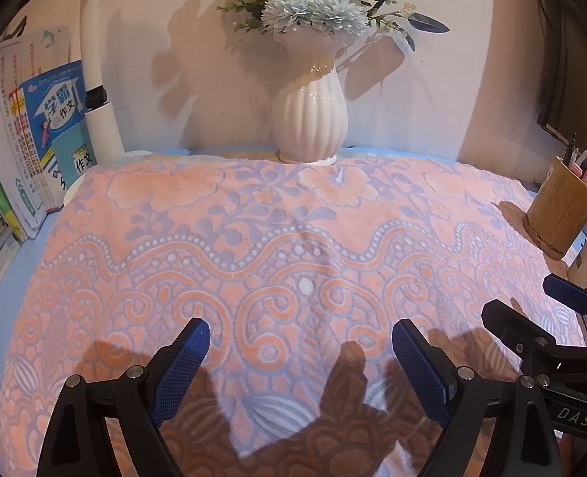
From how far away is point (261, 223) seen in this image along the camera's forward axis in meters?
0.209

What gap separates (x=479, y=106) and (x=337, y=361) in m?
0.487

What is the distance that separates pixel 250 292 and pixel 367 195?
162 mm

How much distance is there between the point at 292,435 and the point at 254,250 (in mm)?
130

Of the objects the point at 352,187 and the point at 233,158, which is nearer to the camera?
the point at 352,187

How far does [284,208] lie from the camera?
22.4 centimetres

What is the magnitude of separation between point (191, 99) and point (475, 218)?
42.1 centimetres

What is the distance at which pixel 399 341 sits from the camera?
0.097 meters

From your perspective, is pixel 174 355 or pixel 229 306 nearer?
pixel 174 355

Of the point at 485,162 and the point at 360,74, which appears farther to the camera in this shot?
the point at 485,162

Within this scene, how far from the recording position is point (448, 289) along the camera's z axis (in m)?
0.162

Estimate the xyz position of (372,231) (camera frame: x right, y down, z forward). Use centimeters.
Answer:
(6.9, -0.6, 20.8)

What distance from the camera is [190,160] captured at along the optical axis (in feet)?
0.981

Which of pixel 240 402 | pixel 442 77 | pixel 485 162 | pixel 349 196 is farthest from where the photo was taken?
pixel 485 162

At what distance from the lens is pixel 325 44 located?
195 millimetres

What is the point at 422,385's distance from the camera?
6.8 cm

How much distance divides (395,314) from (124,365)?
0.177 meters

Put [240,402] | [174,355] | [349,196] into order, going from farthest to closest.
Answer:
[349,196], [240,402], [174,355]

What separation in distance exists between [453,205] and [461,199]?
0.026m

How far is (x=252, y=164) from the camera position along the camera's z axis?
0.281 metres

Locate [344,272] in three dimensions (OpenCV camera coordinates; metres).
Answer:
(0.037, 0.024, 0.173)

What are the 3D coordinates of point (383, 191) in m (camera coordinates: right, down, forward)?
(0.099, -0.053, 0.258)

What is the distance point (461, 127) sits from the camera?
13.70 inches
